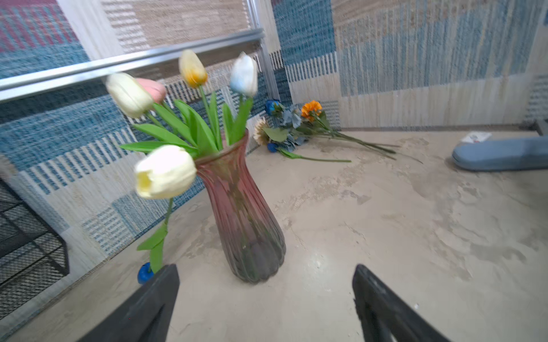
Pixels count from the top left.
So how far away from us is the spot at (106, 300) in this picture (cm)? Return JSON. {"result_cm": 37.0}
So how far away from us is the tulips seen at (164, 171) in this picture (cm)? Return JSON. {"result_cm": 12.7}
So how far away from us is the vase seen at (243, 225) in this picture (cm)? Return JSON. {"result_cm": 26.8}
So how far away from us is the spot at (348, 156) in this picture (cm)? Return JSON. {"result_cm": 54.3}
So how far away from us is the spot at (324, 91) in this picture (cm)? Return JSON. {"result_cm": 72.5}
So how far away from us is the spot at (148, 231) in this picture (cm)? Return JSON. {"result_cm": 52.6}
